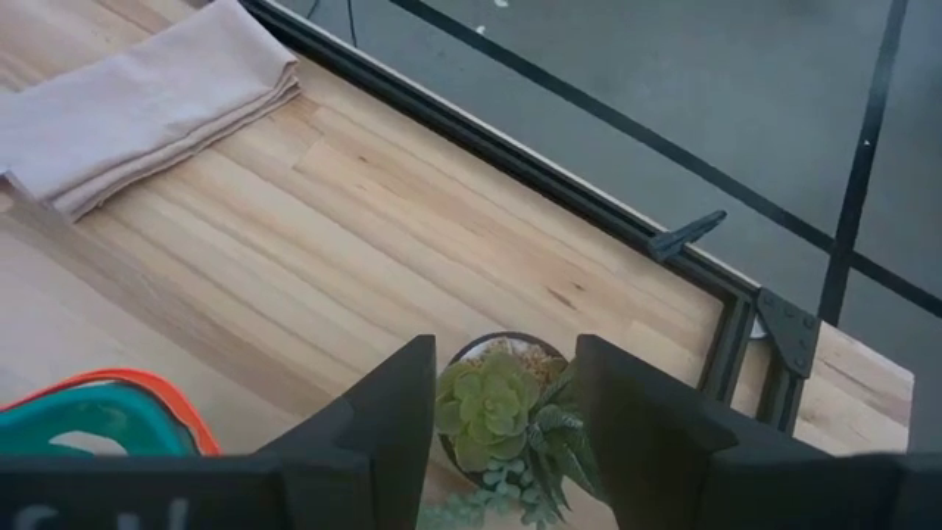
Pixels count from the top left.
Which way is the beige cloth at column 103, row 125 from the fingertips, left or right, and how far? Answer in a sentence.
To line the gripper up with the beige cloth at column 103, row 125, it needs to move 30.6 centimeters left.
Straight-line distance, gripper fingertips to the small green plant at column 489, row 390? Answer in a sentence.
The Euclidean distance from the gripper fingertips to the small green plant at column 489, row 390 is 19.0 centimeters.
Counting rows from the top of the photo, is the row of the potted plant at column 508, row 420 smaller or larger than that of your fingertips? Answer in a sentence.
The row number is larger for the potted plant at column 508, row 420.
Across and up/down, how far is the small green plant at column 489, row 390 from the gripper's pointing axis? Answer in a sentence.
The in-plane displacement from the gripper axis to the small green plant at column 489, row 390 amounts to 0.2 centimeters right and 11.7 centimeters down.
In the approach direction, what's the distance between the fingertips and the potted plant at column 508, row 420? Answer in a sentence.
Depth-wise, along the approach, the potted plant at column 508, row 420 lies in front of the fingers by 13.8 centimeters.
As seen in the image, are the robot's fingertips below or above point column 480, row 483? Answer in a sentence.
In the image, the robot's fingertips are above point column 480, row 483.
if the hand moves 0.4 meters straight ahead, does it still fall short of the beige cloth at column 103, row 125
No.
